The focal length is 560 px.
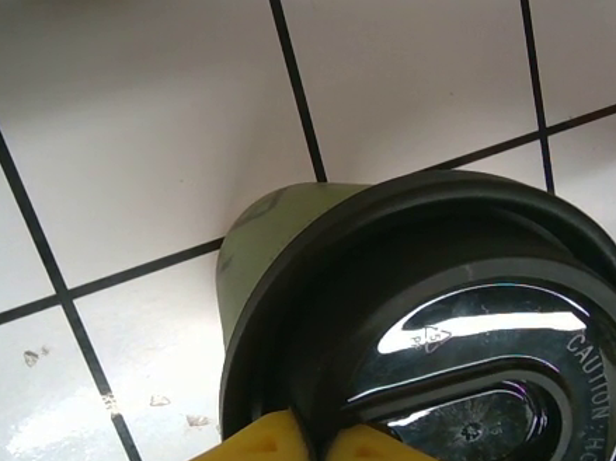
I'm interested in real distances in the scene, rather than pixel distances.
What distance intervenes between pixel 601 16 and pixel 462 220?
7.40 inches

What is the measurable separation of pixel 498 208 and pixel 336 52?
12.2 cm

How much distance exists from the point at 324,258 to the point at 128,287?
0.402 ft

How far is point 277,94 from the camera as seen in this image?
199mm

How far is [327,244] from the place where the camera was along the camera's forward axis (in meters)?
0.093

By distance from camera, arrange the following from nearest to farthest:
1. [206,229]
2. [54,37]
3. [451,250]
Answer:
[451,250]
[54,37]
[206,229]

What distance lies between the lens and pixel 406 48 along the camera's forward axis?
210mm

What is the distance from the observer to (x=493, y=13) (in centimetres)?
21.8

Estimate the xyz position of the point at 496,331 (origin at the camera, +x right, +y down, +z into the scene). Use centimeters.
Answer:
(3.2, 1.7, 9.3)

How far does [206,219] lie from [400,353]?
0.124m

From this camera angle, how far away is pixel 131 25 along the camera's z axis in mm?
180

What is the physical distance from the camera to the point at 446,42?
21.4 centimetres

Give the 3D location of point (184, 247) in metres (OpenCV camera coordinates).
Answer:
(-0.044, 0.006, 0.199)

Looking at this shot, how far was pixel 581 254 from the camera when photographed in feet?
0.346

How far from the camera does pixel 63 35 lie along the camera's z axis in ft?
0.574

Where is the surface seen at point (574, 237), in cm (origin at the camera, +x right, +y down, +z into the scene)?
(5.0, 0.1, 10.3)

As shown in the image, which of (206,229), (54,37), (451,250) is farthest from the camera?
(206,229)

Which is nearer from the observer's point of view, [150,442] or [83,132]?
[83,132]

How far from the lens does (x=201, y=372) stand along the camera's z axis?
8.24 inches

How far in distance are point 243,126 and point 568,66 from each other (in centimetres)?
14.1

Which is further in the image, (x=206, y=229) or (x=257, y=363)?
(x=206, y=229)

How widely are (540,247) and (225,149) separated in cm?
12.9
